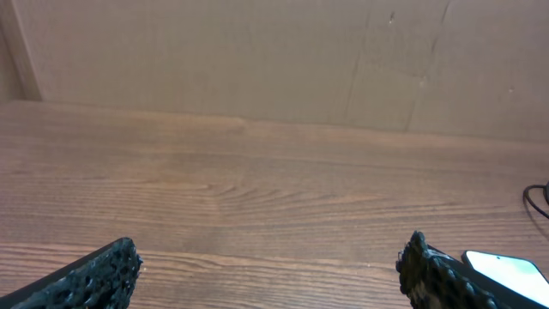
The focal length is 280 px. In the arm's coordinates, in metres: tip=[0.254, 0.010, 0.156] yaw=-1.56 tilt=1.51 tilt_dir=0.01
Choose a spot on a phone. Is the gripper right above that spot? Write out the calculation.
Phone: at (513, 271)
Where the gripper would land: below the image
Gap right in the image ≈ 0.276 m
Gap up in the image ≈ 0.133 m
Image right, in the arm's axes = (cos(yaw), sin(yaw)) = (cos(-1.56), sin(-1.56)) = (0.011, -1.000)
Image up, in the arm's axes = (-sin(yaw), cos(yaw)) = (1.000, 0.011)
Move = gap right * image right + gap up * image up = 0.276 * (0.011, -1.000) + 0.133 * (1.000, 0.011) = (0.136, -0.275) m
Target = tip + move = (0.254, 0.010) + (0.136, -0.275) = (0.390, -0.265) m
Distance to move = sqrt(0.136^2 + (-0.275)^2) = 0.307 m
Lined up (within 0.02 m)? 0.307 >= 0.02, so no
